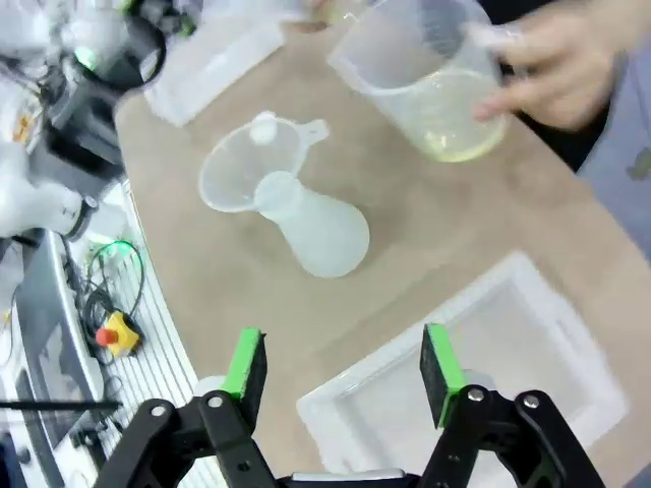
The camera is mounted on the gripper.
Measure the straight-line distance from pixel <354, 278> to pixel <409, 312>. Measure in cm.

8.4 centimetres.

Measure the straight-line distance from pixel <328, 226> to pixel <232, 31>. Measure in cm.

60.5 centimetres.

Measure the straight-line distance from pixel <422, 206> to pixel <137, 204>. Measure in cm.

54.4 centimetres.

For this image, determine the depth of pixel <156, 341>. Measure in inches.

29.3 inches.

